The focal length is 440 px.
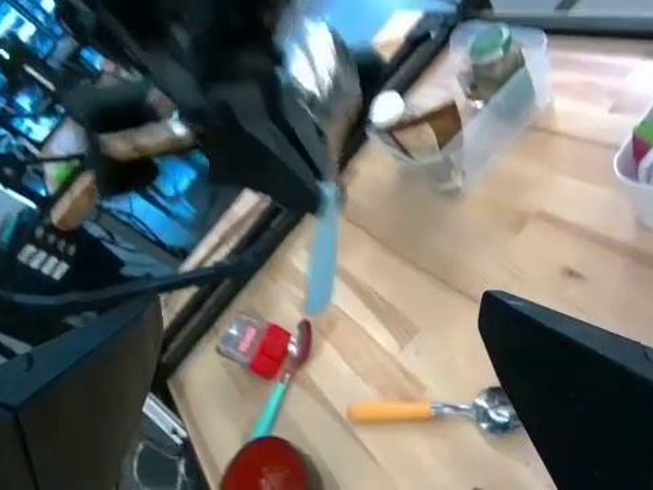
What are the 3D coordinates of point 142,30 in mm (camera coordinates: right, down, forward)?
(-110, -128, 253)

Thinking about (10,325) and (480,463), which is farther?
(10,325)

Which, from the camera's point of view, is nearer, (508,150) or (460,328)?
(460,328)

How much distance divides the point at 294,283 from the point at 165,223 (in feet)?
7.035

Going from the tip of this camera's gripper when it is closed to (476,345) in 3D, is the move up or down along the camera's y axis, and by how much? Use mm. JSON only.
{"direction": "down", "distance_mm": 81}

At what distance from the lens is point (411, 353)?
48.3 cm

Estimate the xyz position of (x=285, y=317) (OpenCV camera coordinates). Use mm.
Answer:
(-58, 100, 611)

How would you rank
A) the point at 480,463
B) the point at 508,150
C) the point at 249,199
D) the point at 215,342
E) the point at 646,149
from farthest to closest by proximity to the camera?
the point at 249,199
the point at 215,342
the point at 508,150
the point at 480,463
the point at 646,149

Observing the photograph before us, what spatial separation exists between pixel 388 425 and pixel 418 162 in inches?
11.48

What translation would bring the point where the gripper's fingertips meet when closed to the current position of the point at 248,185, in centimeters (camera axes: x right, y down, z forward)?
(-4.5, -5.1, 13.4)

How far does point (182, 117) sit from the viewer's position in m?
0.227

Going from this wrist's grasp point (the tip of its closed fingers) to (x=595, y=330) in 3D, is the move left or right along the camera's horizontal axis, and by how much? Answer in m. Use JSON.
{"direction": "right", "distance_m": 0.049}

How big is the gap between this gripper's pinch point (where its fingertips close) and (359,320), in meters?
0.440

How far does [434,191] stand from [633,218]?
0.696 ft

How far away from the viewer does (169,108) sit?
23.0cm

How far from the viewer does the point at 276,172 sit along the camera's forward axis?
22.1 centimetres

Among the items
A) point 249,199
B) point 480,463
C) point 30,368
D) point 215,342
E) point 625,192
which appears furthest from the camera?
point 249,199

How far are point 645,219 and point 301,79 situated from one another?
345 millimetres

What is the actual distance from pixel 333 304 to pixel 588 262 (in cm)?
28.1

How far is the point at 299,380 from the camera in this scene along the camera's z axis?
0.545 meters

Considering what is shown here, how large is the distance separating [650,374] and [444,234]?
18.77 inches

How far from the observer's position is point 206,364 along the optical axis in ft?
2.142

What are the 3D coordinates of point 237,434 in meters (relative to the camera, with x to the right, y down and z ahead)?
(-0.113, 0.240, 0.554)

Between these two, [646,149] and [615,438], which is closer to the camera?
[615,438]

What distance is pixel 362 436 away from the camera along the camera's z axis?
0.466m

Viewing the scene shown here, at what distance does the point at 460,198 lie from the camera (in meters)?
0.551

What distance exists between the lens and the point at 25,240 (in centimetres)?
150.7
